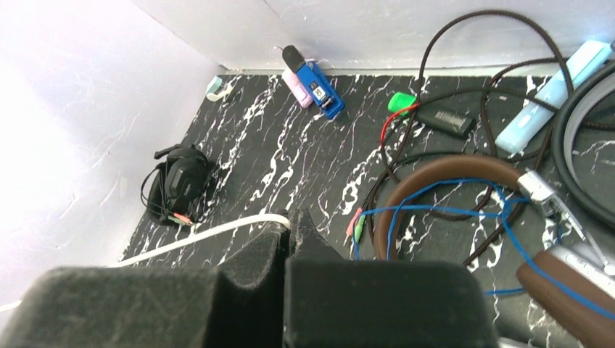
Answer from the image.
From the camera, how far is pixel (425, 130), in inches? about 14.4 in
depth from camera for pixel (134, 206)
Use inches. about 31.2 in
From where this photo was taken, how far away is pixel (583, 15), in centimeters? about 26.7 cm
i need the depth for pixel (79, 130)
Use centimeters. about 68.4 cm
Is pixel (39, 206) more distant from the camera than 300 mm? yes
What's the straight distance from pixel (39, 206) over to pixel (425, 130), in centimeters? about 78.4 cm
